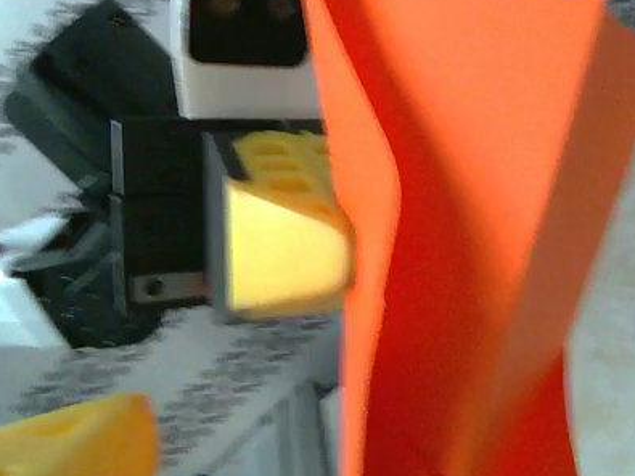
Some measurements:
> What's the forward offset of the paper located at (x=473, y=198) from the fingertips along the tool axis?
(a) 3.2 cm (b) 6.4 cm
a
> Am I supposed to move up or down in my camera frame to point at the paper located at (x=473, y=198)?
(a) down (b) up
b
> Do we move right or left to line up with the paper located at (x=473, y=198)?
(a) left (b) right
b
